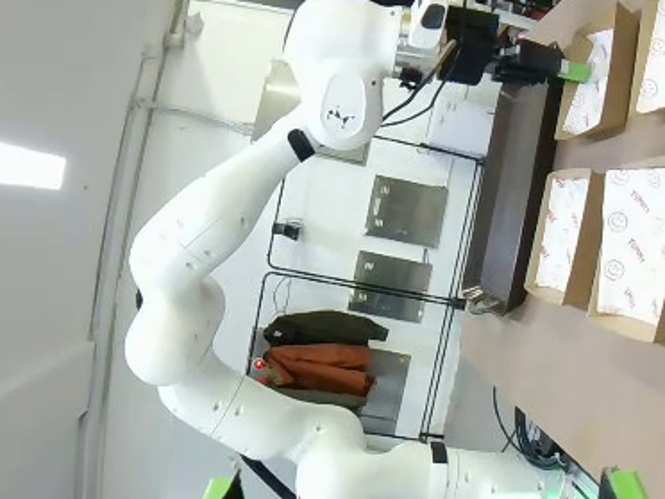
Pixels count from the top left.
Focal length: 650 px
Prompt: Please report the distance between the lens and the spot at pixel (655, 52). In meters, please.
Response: That's 0.522 meters.

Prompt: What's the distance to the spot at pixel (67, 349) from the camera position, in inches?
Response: I'd say 148.7 inches.

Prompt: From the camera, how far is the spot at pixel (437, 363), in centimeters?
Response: Estimated at 439.4 centimeters.

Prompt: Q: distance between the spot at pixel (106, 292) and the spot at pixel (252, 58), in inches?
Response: Looks like 75.7 inches.

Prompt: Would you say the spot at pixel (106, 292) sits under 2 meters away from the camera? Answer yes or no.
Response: No

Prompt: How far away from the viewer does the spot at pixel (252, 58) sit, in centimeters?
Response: Roughly 452.1 centimeters from the viewpoint.

